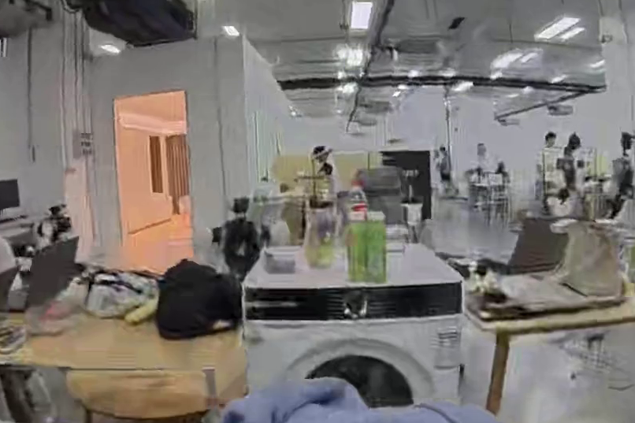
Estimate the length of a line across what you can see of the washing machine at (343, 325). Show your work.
Physical size ≈ 57.4 cm
Endpoints: (243, 325), (460, 325)
Apparent size = 460 - 243 = 217 px
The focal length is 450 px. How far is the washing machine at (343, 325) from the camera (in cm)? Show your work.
Depth = focal length * physical size / apparent size = 450 * 57.4 / 217 = 119.0 cm
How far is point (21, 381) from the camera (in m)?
1.521
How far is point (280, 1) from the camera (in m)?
7.752
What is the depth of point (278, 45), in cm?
786.2
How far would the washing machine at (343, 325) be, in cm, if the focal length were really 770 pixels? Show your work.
Depth = focal length * physical size / apparent size = 770 * 57.4 / 217 = 203.7 cm
